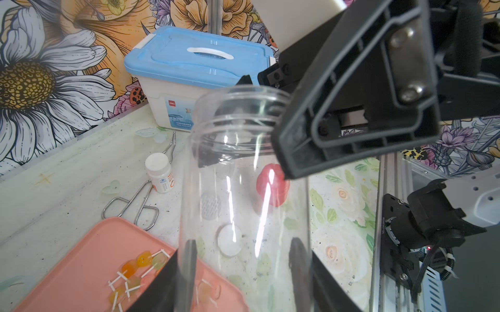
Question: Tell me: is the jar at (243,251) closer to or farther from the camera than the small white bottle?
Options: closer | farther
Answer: closer

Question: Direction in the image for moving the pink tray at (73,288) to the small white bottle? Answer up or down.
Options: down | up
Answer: up

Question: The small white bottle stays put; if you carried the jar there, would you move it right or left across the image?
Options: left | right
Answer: left

